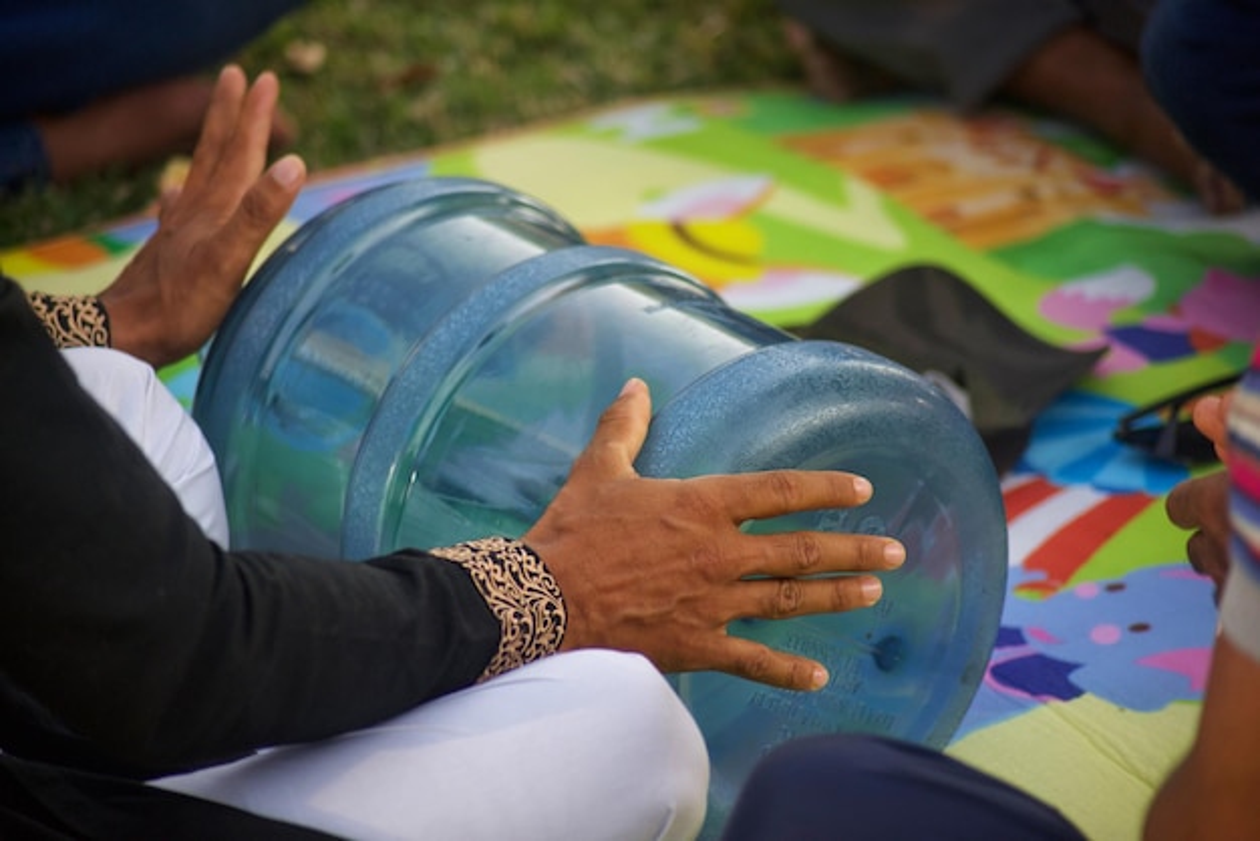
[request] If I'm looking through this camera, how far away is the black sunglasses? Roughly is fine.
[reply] The black sunglasses sits about 6 ft away.
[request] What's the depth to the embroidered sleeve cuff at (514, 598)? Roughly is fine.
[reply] It's 4 ft away.
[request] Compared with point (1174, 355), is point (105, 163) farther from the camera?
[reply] yes
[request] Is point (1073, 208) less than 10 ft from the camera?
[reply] yes
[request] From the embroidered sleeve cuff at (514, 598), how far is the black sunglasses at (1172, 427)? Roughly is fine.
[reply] Close to 2 ft.
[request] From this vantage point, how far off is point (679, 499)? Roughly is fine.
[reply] That's 4 ft.
